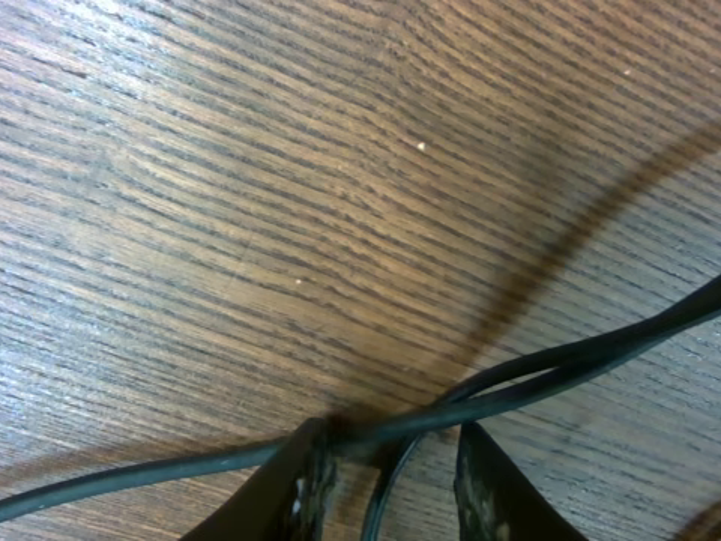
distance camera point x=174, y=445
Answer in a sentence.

Relative to the camera, point x=174, y=445 sits at a depth of 10.3 cm.

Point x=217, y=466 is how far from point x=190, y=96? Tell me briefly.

Straight-line distance, point x=190, y=96 to point x=217, y=466: 7.2 cm.

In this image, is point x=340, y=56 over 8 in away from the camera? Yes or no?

no

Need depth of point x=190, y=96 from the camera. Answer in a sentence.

Seen from the camera, point x=190, y=96 lies at a depth of 8.4 cm.

